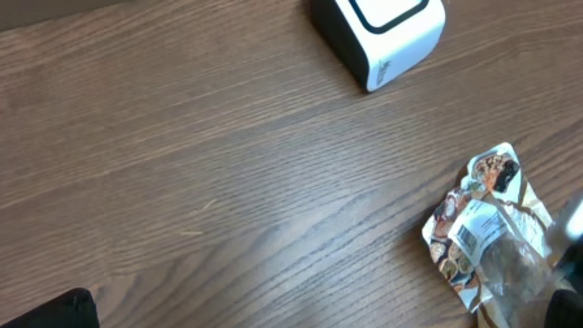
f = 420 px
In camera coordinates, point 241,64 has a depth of 40.8 cm.
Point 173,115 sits 39.1 cm from the camera.
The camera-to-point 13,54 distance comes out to 40.0 cm.
